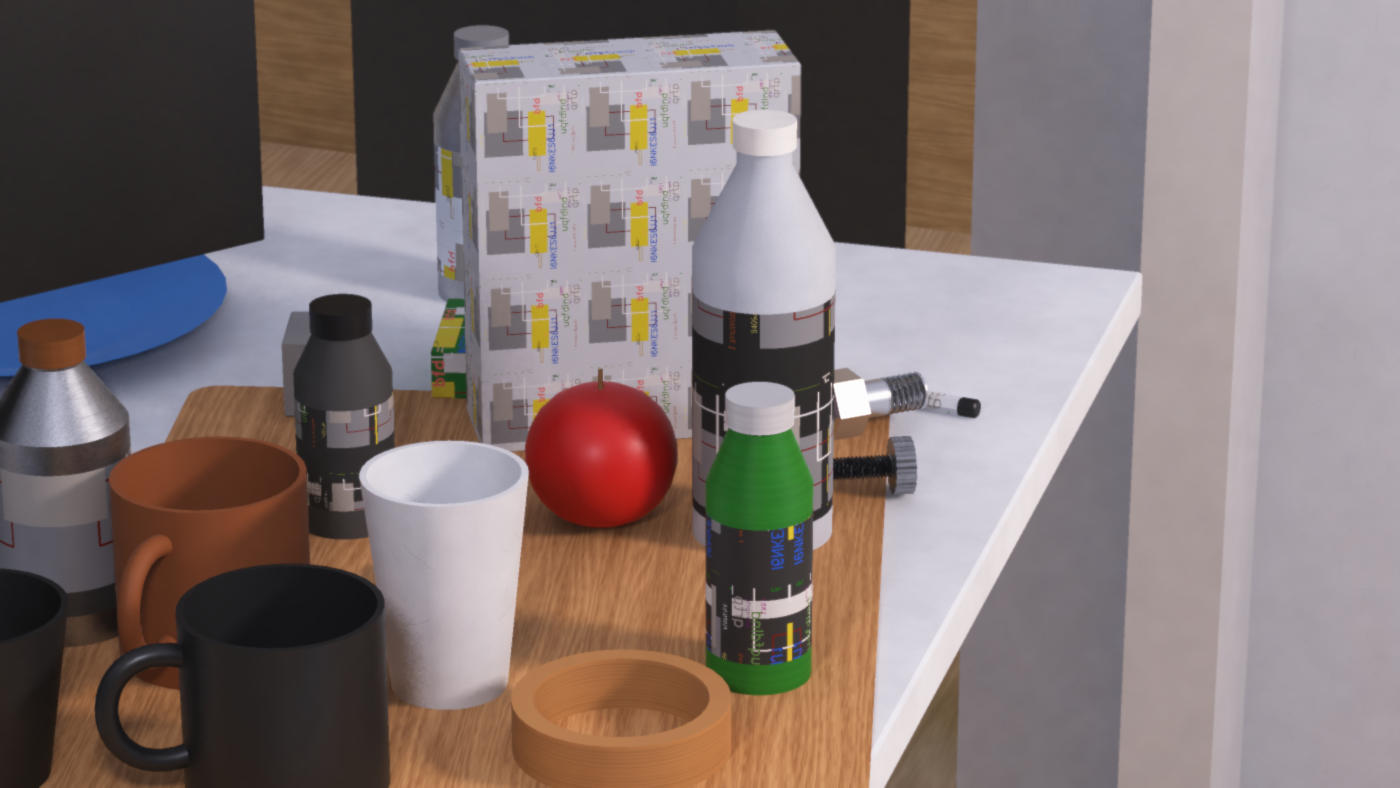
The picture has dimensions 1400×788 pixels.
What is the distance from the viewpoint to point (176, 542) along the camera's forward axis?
5.613 feet

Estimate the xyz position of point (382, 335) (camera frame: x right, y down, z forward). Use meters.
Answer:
(-0.175, -0.032, 2.153)

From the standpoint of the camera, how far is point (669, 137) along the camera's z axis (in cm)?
194.6

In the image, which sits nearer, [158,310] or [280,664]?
[280,664]

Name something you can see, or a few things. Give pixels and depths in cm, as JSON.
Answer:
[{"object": "bolt", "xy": [873, 399], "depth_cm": 200.9}]

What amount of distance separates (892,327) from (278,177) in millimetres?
2914

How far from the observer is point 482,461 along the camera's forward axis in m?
1.736

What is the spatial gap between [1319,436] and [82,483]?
1463mm

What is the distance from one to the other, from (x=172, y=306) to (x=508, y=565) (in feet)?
1.705

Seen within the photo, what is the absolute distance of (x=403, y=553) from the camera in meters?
1.688

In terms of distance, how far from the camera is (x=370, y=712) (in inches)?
63.81

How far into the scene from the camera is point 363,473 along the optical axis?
1.706 meters

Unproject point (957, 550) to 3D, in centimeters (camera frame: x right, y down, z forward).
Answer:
(12.4, 7.5, 188.4)

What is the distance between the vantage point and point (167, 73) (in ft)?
6.328

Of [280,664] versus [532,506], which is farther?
[532,506]

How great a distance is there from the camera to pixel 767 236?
1.817m

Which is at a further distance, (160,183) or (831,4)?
(831,4)

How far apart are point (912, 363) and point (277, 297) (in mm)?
368
